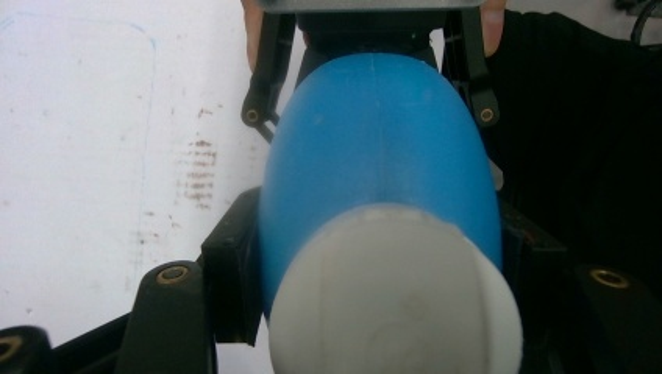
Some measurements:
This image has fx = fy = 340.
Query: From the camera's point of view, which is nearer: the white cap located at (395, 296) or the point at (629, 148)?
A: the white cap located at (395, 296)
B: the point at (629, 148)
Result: A
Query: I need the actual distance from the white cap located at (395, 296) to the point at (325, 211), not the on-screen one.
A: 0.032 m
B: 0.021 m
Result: B
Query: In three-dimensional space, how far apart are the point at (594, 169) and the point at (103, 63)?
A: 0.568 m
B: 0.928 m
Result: A
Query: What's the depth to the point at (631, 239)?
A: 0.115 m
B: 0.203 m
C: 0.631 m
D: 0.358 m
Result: D
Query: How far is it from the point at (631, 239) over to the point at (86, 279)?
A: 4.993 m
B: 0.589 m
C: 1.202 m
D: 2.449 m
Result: B
